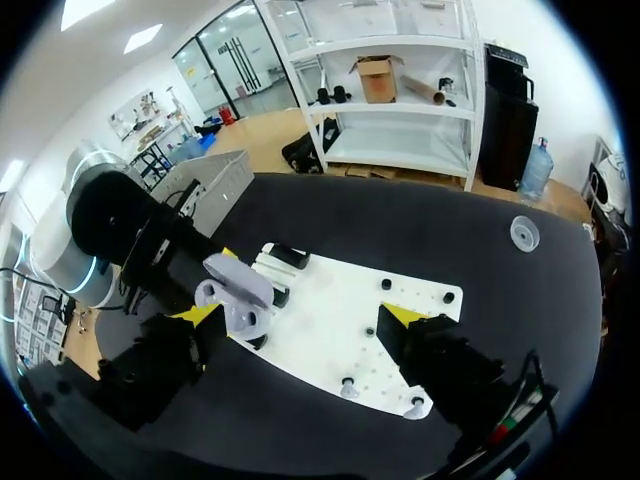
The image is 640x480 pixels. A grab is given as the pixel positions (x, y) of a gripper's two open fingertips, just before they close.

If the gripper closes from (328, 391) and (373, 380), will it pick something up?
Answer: Yes

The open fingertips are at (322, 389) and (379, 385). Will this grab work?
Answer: Yes

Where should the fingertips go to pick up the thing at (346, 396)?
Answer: [[333, 391], [368, 381]]

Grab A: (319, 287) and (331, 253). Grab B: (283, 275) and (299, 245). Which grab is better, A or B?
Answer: B

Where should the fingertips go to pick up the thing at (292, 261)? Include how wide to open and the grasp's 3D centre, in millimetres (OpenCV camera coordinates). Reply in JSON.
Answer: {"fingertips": [[284, 272], [299, 248]], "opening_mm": 42, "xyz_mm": [-21, 38, 298]}

